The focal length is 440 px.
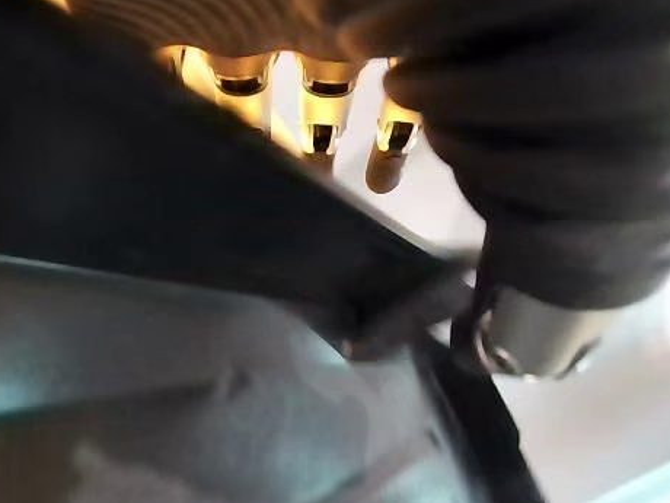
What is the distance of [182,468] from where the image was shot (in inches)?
4.65

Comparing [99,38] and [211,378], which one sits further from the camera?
[211,378]

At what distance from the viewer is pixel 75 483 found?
0.101 meters

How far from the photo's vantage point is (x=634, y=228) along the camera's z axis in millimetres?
64

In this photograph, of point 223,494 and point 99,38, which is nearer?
point 99,38

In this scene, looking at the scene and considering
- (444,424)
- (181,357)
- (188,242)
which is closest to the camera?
(188,242)

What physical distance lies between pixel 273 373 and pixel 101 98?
0.090 m

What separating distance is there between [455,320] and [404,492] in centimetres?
6.7

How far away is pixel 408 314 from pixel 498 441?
0.119m

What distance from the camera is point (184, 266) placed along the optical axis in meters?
0.088

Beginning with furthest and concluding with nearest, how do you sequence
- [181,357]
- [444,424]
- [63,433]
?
[444,424] > [181,357] > [63,433]

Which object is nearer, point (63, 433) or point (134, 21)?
point (134, 21)

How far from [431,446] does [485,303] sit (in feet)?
0.321

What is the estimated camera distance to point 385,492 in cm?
12.5

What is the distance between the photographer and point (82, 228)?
8.6cm

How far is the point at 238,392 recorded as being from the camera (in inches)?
5.22

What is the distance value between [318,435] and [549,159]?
9.3 cm

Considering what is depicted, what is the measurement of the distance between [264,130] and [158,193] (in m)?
0.022

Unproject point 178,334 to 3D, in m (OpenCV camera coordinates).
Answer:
(-0.045, 0.024, 0.121)

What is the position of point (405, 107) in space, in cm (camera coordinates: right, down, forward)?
(1.0, -2.1, 6.7)

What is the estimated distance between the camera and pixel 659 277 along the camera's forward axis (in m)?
0.075

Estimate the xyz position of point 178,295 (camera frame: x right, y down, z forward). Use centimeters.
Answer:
(-4.2, 1.2, 11.3)

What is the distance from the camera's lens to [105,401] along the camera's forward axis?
117 millimetres
